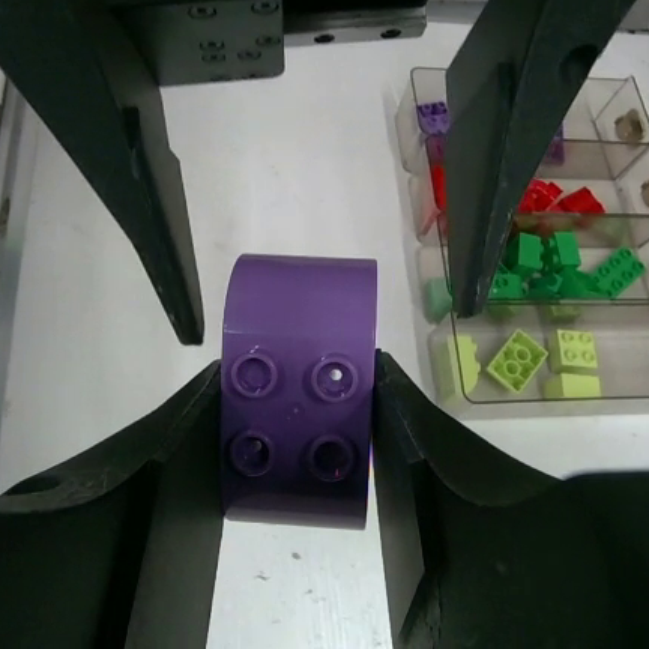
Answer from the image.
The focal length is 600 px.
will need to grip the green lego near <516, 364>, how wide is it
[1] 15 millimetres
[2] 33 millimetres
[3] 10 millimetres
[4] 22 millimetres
[2] 33 millimetres
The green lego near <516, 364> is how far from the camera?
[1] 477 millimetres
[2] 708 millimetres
[1] 477 millimetres
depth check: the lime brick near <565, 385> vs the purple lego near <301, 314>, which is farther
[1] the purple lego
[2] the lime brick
[2] the lime brick
